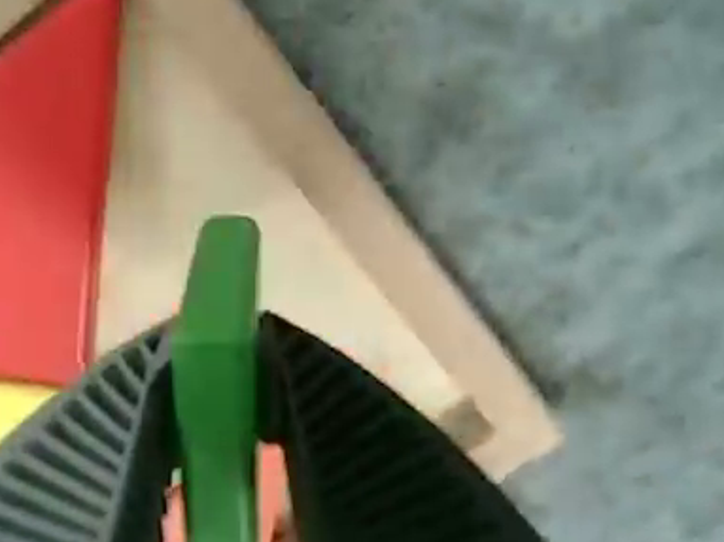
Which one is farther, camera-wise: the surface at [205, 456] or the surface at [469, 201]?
The surface at [469, 201].

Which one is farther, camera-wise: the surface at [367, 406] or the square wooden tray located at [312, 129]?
The square wooden tray located at [312, 129].

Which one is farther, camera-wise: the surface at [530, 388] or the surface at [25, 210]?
The surface at [530, 388].

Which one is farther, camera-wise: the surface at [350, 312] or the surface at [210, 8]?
The surface at [350, 312].

